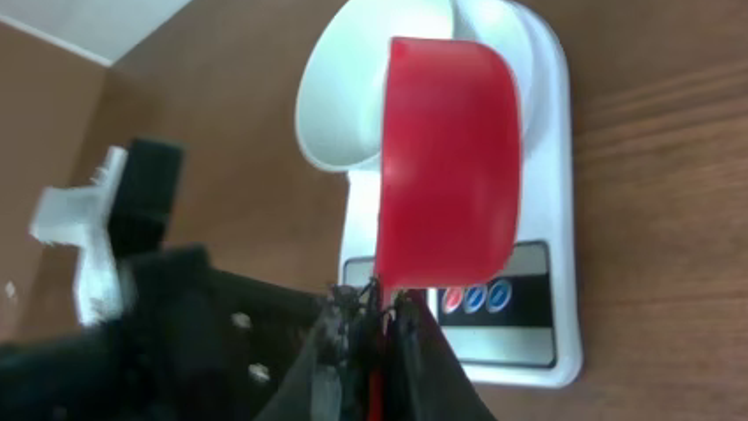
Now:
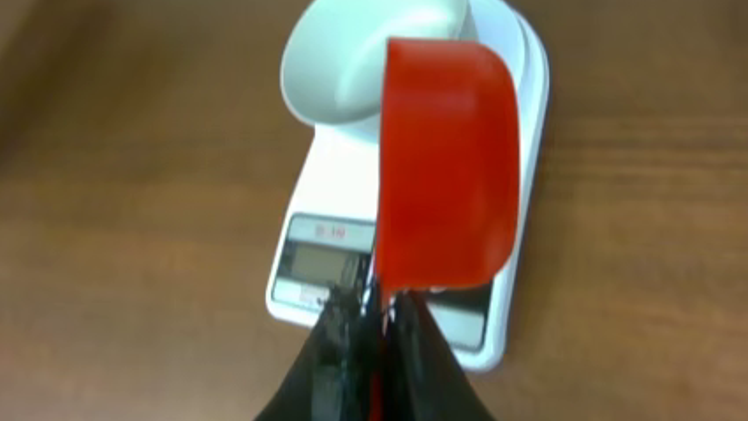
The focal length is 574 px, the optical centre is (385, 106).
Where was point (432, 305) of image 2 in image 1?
[496, 327]
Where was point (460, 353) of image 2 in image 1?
[533, 370]
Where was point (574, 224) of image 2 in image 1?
[626, 208]
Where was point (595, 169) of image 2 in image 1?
[635, 145]
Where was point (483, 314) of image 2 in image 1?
[549, 325]
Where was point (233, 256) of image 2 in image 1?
hidden
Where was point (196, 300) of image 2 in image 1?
hidden
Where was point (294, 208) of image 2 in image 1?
[346, 255]
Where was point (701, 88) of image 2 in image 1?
[727, 31]
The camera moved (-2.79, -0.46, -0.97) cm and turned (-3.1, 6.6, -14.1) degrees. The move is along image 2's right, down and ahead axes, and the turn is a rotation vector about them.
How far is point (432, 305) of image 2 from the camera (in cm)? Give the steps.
Match in image 1: (496, 327)
Lens distortion: small
Corrected for the turn = (496, 327) rotated by (3.1, -6.6, 14.1) degrees = (376, 302)
Disparity in x = 376 - 432 = -56 px
Pixels from centre = 376 - 385 = -9 px
Depth = (focal length × move right - pixels from centre × move ahead) / disparity = (574 × (-2.79) - (-9) × (-0.97)) / (-56) = (-1601.46 - 8.73) / (-56) = -1610.19 / (-56) = 28.8 cm
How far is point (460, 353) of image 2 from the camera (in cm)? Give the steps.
Match in image 1: (533, 370)
Lens distortion: small
Corrected for the turn = (533, 370) rotated by (3.1, -6.6, 14.1) degrees = (400, 348)
Disparity in x = 400 - 460 = -60 px
Pixels from centre = 400 - 385 = 15 px
Depth = (focal length × move right - pixels from centre × move ahead) / disparity = (574 × (-2.79) - 15 × (-0.97)) / (-60) = (-1601.46 - (-14.55)) / (-60) = -1586.91 / (-60) = 26.4 cm
